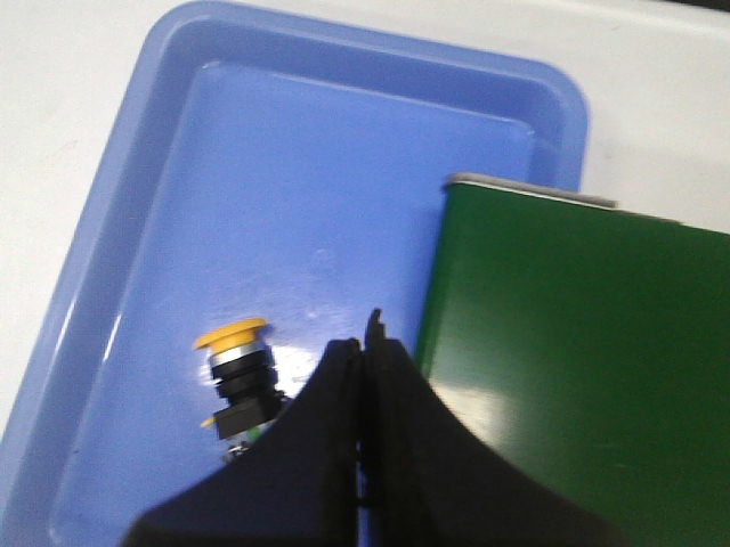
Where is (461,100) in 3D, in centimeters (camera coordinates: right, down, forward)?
(5.8, -9.0, 34.2)

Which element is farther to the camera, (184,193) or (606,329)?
(184,193)

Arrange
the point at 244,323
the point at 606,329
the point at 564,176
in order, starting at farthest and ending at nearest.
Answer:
the point at 564,176 → the point at 244,323 → the point at 606,329

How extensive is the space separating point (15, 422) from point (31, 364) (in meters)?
0.03

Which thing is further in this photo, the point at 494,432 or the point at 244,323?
the point at 244,323

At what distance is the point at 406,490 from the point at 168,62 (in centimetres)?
31.7

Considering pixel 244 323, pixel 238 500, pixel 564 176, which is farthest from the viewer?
pixel 564 176

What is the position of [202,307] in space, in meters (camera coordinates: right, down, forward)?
(-0.092, 0.033, 0.317)

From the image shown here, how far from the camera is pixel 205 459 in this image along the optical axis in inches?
11.69

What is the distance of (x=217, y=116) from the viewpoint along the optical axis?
0.35m

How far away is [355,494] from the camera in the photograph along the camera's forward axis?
8.5 cm

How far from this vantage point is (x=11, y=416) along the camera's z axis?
269 mm

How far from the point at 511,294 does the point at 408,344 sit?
0.08 m

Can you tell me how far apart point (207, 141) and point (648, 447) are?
11.14 inches

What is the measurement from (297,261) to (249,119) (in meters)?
0.10

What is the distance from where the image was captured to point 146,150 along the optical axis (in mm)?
322

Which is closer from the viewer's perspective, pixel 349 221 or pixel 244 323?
pixel 244 323

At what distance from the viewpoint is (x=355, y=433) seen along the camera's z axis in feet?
0.32

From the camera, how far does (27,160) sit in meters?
0.34

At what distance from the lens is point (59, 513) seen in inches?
11.34

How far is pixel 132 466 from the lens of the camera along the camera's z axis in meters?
0.29

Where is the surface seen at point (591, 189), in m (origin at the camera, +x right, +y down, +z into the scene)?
(0.134, -0.035, 0.334)

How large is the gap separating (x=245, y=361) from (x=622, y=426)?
0.17 meters
